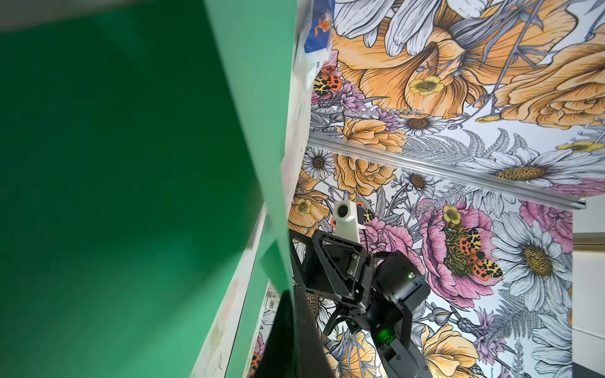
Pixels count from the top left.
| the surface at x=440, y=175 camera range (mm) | 775 |
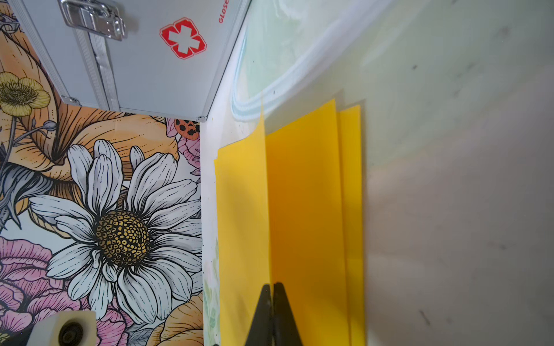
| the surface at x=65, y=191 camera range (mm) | 315 |
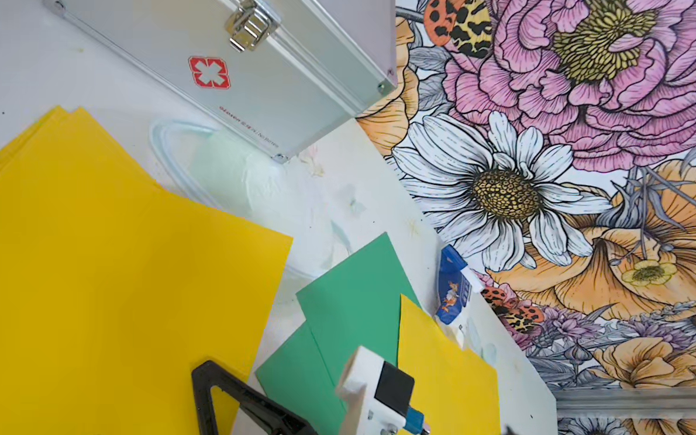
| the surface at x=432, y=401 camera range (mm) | 538 |
